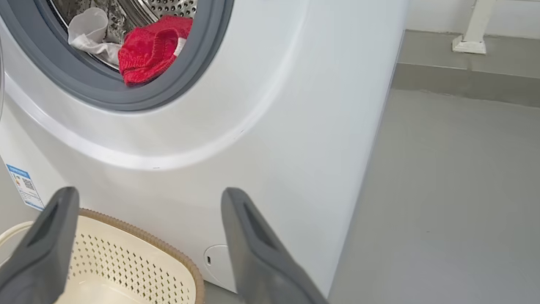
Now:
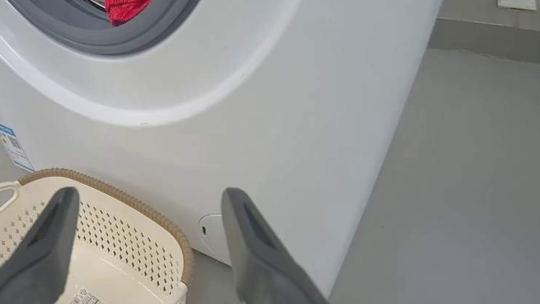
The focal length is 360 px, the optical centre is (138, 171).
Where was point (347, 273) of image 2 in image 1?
[337, 294]
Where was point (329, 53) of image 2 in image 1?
[311, 116]
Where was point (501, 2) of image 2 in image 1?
[455, 47]
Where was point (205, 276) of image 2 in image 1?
[213, 303]
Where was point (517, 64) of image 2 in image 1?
[473, 102]
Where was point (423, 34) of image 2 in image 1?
[380, 104]
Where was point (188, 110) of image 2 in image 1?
[196, 156]
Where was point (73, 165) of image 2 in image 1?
[85, 204]
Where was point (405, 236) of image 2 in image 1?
[385, 259]
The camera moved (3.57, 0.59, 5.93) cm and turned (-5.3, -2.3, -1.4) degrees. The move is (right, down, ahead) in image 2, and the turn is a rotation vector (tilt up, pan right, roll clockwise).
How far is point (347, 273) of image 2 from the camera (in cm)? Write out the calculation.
Same point in image 1: (337, 294)
Lens distortion: small
With the camera's turn undone = (337, 294) rotated by (5.3, 2.3, 1.4) degrees = (348, 265)
Parallax in y = 265 − 273 = -8 px, too small to triangulate
Estimated depth ≈ 48.0 cm
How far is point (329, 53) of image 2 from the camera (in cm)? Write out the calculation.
Same point in image 1: (311, 116)
Lens distortion: small
With the camera's turn undone = (311, 116) rotated by (5.3, 2.3, 1.4) degrees = (334, 84)
Parallax in y = 84 − 53 = 31 px
Pixels from centre = 84 − 171 = -87 px
Depth = (focal length × move down − pixels from centre × move ahead) ÷ parallax = (360 × 0.59 − (-87) × 5.93) ÷ 31 = (212.4 − (-515.91)) ÷ 31 = 728.31 ÷ 31 = 23.5 cm
